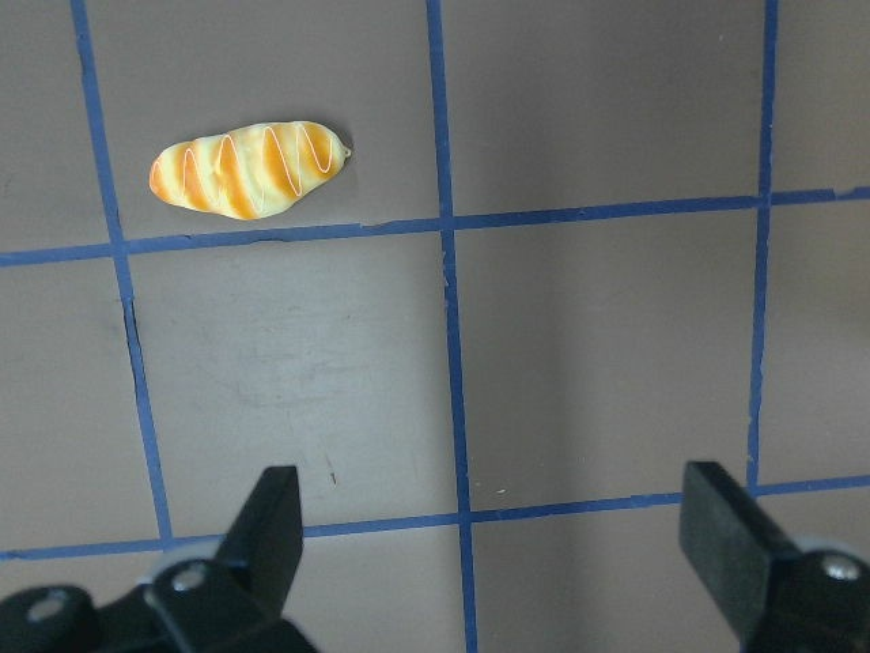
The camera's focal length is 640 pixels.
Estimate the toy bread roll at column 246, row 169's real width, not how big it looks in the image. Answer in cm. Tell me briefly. Around 6.0 cm, I'd say.
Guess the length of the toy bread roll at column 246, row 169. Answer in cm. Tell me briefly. Best guess, 13.6 cm.
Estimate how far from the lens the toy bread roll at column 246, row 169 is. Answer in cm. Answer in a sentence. The toy bread roll at column 246, row 169 sits about 42.1 cm away.
